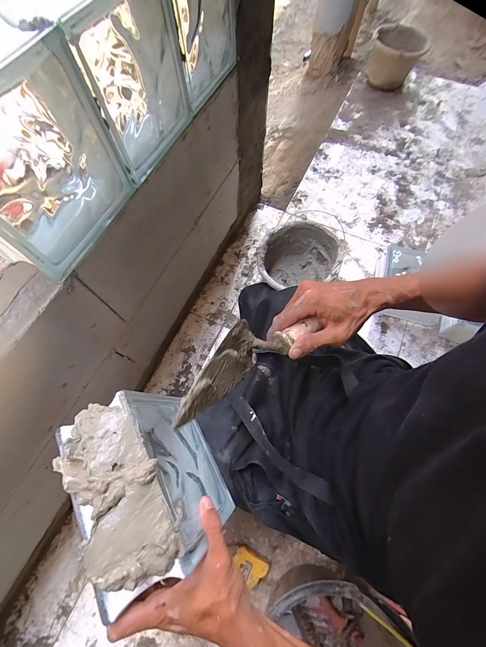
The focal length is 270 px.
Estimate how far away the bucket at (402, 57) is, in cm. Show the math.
Edge pixels: (394, 23), (394, 90)
Real size ~ 26.4 cm
Size in pixels = 90 - 23 = 67 px
Depth = focal length * real size / size in pixels = 270 * 26.4 / 67 = 106.4 cm
